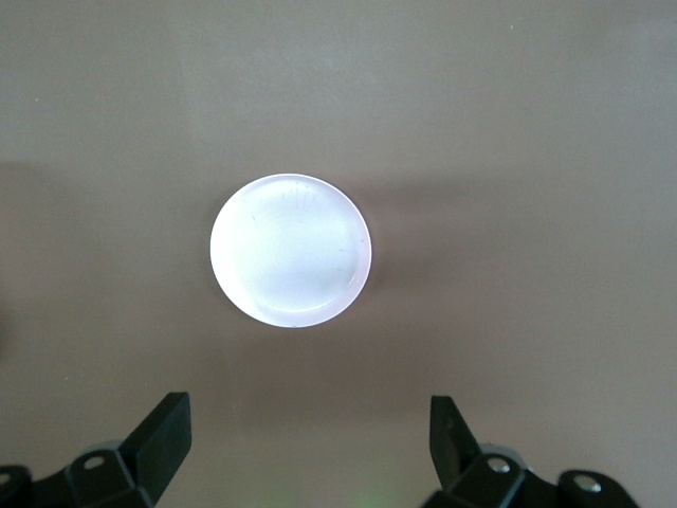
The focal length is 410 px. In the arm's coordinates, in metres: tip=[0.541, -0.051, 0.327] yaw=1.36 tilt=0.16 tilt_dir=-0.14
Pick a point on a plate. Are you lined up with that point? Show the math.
Plate: at (290, 237)
Going straight down, the gripper lands at: (325, 231)
Error right in the image ≈ -0.041 m
Error up in the image ≈ -0.007 m
Image right, in the arm's axes = (cos(yaw), sin(yaw)) = (cos(1.36), sin(1.36)) = (0.209, 0.978)
Image up, in the arm's axes = (-sin(yaw), cos(yaw)) = (-0.978, 0.209)
Move = error right × image right + error up × image up = -0.041 × (0.209, 0.978) + (-0.007) × (-0.978, 0.209) = (-0.002, -0.042) m
Target = tip + move = (0.541, -0.051) + (-0.002, -0.042) = (0.539, -0.093) m
Distance to move = √((-0.002)² + (-0.042)²) = 0.042 m
Lined up (within 0.02 m)? 0.042 ≥ 0.02, so no
